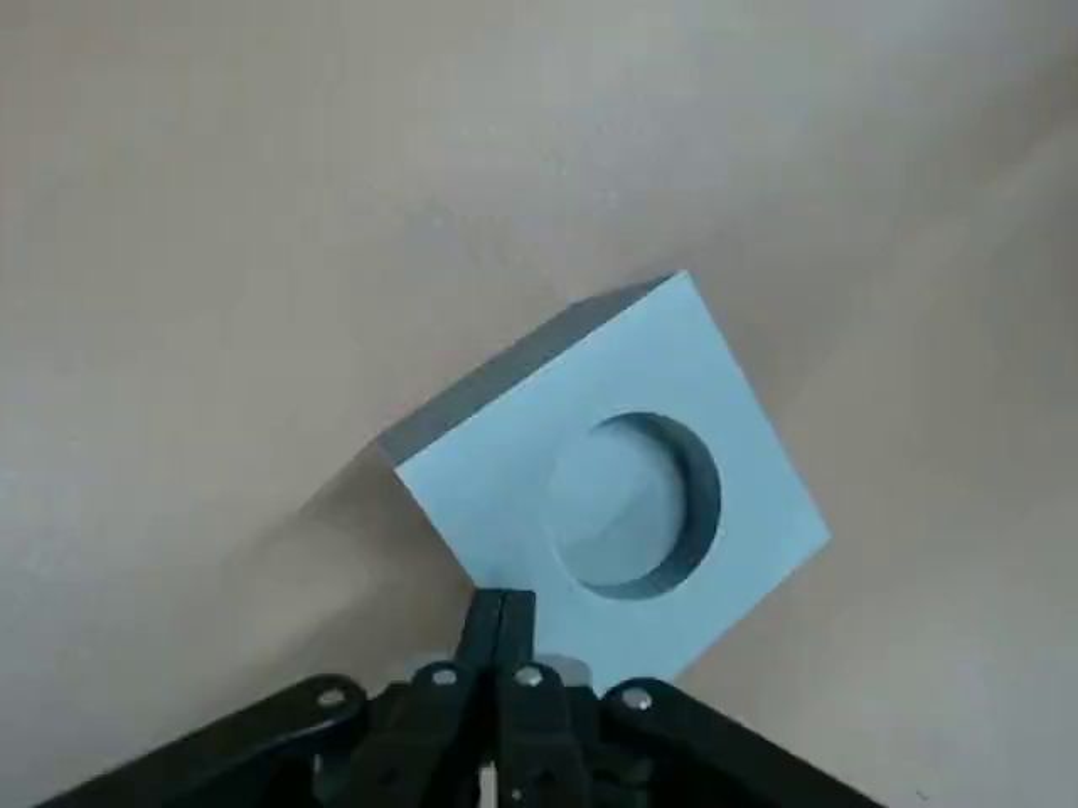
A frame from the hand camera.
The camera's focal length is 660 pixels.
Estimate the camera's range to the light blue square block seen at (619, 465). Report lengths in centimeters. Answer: 18.4 cm
